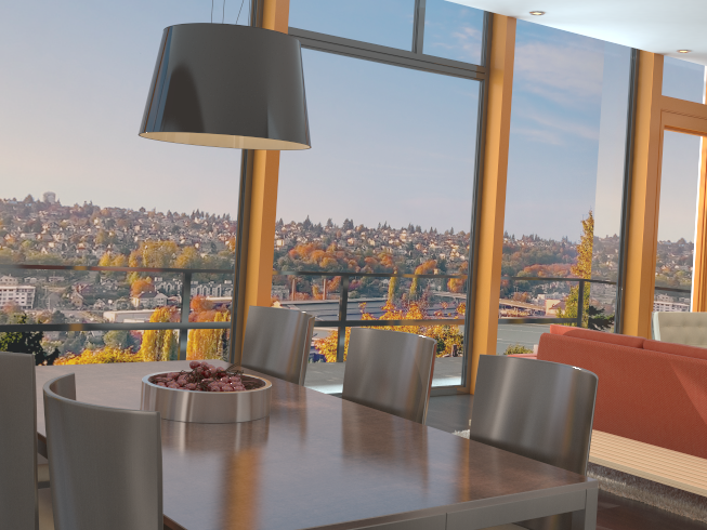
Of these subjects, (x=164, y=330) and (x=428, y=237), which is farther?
(x=428, y=237)

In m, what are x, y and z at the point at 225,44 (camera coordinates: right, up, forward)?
(-0.39, 0.67, 2.91)

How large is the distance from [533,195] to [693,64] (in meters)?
2.55

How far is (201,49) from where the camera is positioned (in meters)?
2.91

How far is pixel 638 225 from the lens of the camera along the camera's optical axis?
910 cm

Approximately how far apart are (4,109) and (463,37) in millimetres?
3784

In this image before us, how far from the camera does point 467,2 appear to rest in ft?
24.4

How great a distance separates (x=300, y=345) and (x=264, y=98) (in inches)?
57.2

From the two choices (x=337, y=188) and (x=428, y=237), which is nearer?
(x=337, y=188)

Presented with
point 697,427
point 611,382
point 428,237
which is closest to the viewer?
point 697,427

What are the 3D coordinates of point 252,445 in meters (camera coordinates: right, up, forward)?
(-0.29, -0.51, 2.76)

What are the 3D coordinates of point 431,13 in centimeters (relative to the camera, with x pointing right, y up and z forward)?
(62, 202, 759)

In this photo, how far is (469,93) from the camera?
7893 mm

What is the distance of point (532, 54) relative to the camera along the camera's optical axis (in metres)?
8.29

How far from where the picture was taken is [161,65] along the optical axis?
2993 mm

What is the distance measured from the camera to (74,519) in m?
1.99

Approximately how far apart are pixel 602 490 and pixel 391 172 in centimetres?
312

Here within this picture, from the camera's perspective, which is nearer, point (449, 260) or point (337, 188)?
point (337, 188)

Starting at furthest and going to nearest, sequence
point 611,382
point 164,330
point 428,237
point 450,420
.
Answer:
point 428,237, point 450,420, point 164,330, point 611,382

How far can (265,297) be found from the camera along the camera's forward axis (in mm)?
6649

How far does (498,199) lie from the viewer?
790cm

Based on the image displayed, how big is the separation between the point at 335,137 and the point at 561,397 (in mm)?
4455

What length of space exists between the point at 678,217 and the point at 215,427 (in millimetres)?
7579
